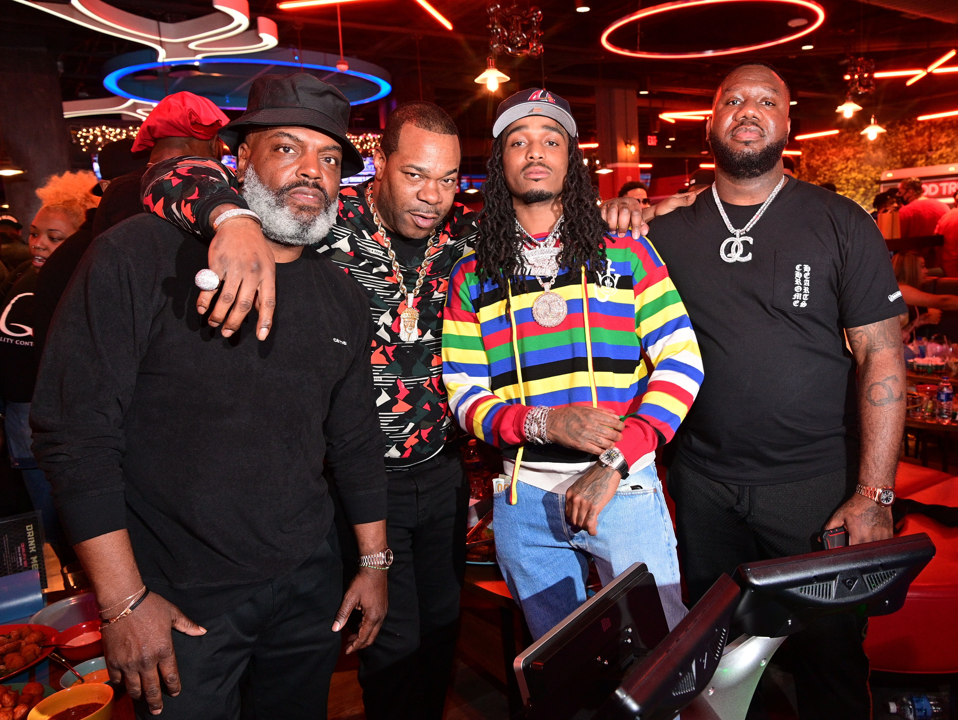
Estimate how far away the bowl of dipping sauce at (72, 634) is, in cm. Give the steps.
Edge pixels: (53, 651), (103, 651)
Physical span ≈ 15.1 cm
Span in pixels = 103 - 53 = 50 px
Focal length ≈ 650 px
Distance = focal length * physical span / span in pixels = 650 * 15.1 / 50 = 196.3 cm
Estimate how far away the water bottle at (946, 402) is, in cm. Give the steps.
Edge pixels: (946, 376), (943, 423)
Physical span ≈ 30.2 cm
Span in pixels = sqrt((946 - 943)^2 + (423 - 376)^2) = 47 px
Distance = focal length * physical span / span in pixels = 650 * 30.2 / 47 = 417.7 cm
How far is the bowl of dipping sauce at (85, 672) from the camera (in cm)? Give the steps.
Edge pixels: (60, 678), (106, 669)
Physical span ≈ 13.4 cm
Span in pixels = sqrt((106 - 60)^2 + (678 - 669)^2) = 47 px
Distance = focal length * physical span / span in pixels = 650 * 13.4 / 47 = 185.3 cm
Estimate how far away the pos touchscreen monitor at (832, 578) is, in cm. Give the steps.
Edge pixels: (734, 580), (934, 546)
Physical span ≈ 30.6 cm
Span in pixels = sqrt((934 - 734)^2 + (580 - 546)^2) = 203 px
Distance = focal length * physical span / span in pixels = 650 * 30.6 / 203 = 98.0 cm
